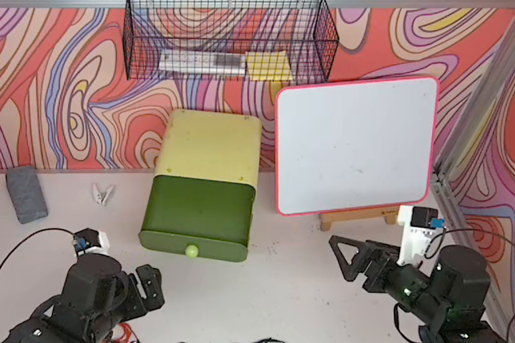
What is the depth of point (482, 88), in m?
1.062
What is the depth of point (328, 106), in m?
0.985
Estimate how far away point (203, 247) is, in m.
0.866
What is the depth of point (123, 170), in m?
1.257
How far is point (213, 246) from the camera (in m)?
0.855
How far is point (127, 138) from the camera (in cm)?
118.9
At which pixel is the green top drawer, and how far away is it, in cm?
(201, 217), 94.0 cm
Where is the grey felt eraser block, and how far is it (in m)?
(23, 183), 1.166 m
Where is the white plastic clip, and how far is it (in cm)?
(98, 198), 114.2 cm
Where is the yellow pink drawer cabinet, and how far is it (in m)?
(200, 143), 0.973 m
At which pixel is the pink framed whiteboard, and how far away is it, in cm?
(350, 145), 102.7 cm
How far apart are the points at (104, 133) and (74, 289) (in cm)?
66.0
